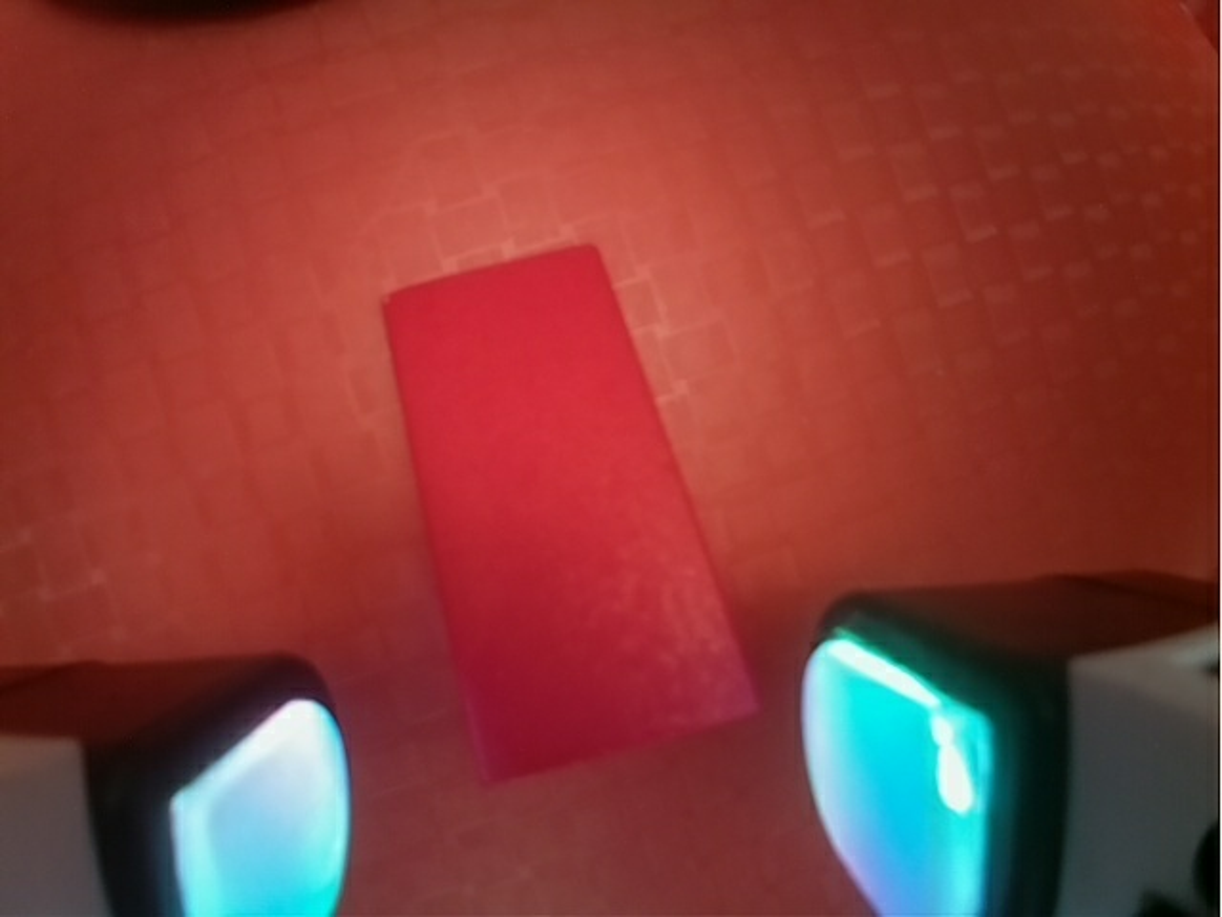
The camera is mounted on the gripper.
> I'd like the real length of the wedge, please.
~58 mm
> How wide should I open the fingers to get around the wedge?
~29 mm
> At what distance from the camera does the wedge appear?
~72 mm
